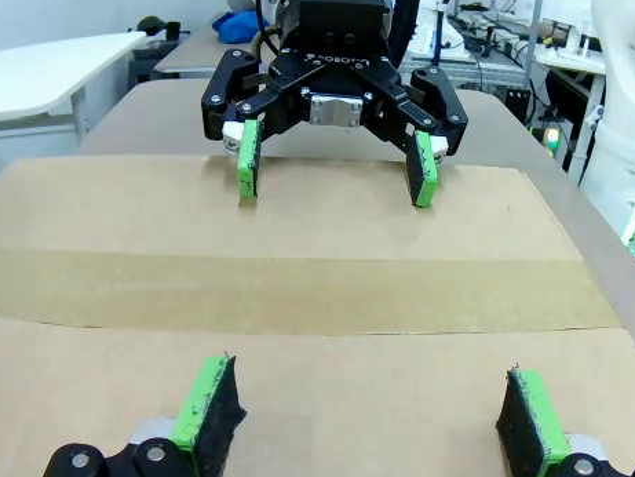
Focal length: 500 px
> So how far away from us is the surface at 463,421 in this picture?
It's 0.14m away.
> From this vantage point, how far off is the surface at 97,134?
It's roughly 0.61m from the lens.
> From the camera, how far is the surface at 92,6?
Roughly 2.30m.
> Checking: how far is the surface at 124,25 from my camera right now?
I'd say 2.75m.
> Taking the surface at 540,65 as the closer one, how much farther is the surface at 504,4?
Depth difference is 0.62m.
